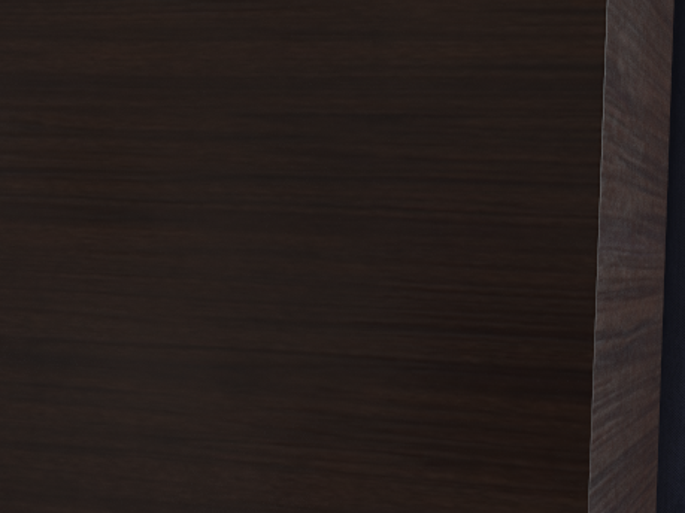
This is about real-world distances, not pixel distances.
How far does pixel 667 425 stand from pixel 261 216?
1.64 meters

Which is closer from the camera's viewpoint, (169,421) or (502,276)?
(502,276)

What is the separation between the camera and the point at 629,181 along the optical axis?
52.0 inches

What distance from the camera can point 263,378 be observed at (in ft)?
4.25

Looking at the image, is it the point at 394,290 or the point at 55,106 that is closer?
the point at 394,290

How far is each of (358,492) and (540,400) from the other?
198mm

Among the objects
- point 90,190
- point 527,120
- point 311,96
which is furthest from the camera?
point 90,190

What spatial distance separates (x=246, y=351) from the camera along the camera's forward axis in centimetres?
130

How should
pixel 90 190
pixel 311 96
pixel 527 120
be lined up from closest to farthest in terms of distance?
pixel 527 120, pixel 311 96, pixel 90 190

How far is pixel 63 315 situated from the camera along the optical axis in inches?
54.1

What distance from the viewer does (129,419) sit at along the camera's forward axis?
4.42 feet

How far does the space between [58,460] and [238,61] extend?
440mm

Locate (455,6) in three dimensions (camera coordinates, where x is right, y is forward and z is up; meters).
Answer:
(0.11, 1.23, 0.23)

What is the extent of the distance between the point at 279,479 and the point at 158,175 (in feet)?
1.06

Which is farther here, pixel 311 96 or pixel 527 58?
pixel 311 96

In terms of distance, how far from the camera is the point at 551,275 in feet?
3.90

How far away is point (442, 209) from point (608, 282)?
0.56 feet

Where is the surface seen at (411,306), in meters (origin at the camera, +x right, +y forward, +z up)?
(0.06, 1.24, -0.05)

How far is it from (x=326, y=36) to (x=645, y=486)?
648 mm

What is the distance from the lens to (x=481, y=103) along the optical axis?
1.21 metres

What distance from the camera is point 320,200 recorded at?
127 centimetres

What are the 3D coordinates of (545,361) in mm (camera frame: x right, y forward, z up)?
(185, 1192, -96)

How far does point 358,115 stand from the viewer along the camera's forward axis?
49.6 inches
